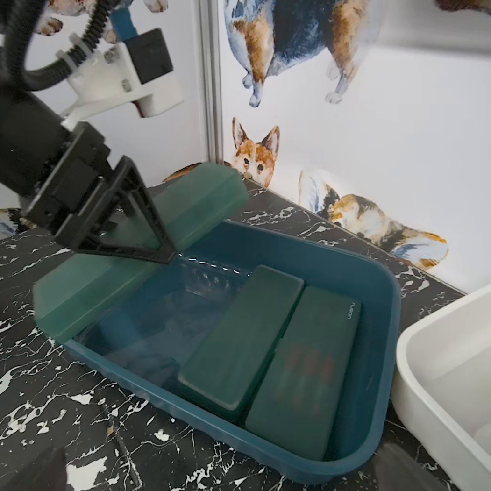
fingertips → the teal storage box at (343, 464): 15.1 centimetres
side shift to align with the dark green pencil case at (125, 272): Left by 7.4 centimetres
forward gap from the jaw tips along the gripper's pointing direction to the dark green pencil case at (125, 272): 15.2 centimetres
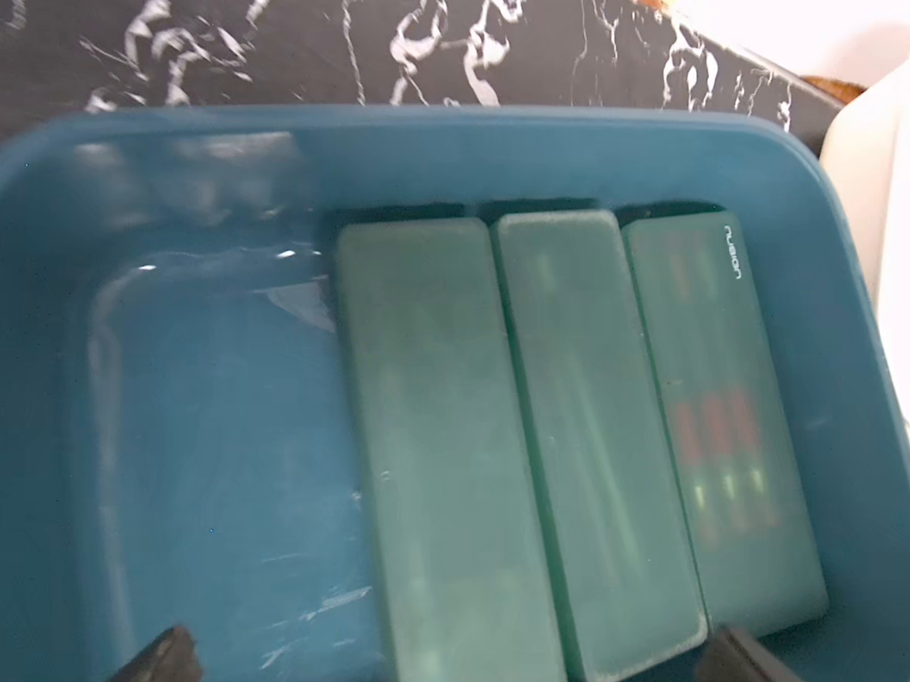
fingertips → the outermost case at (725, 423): 20.8 centimetres
